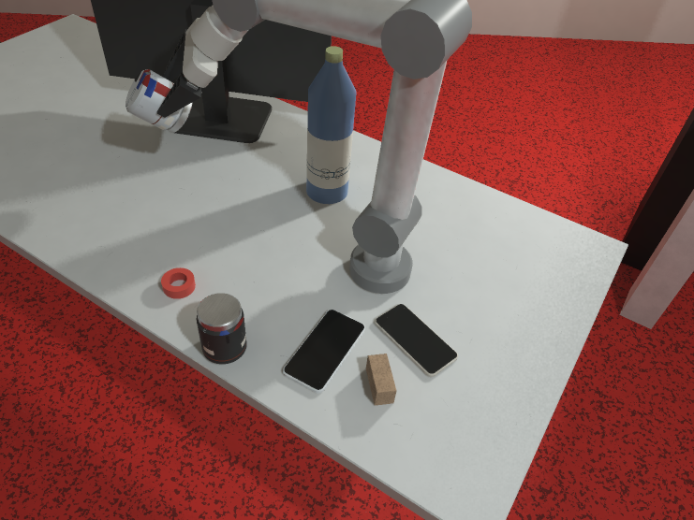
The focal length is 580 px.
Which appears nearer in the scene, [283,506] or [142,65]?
[142,65]

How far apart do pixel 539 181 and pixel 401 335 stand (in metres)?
1.669

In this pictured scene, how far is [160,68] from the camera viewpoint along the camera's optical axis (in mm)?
1319

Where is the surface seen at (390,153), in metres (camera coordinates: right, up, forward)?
(0.063, 0.156, 0.857)

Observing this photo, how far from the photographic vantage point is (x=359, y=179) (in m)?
1.268

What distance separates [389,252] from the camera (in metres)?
0.967

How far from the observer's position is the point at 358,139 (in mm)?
1370

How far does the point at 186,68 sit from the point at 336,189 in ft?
1.216

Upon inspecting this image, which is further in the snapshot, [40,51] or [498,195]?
[40,51]

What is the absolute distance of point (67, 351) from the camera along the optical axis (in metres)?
1.704

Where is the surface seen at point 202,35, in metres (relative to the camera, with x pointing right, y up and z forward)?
(-0.234, 0.365, 0.947)

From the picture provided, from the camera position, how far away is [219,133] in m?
1.336

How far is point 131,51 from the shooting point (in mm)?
1299

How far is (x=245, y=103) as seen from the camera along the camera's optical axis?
4.693 ft

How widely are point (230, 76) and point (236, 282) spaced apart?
1.736 ft

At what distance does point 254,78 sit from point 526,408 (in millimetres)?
892
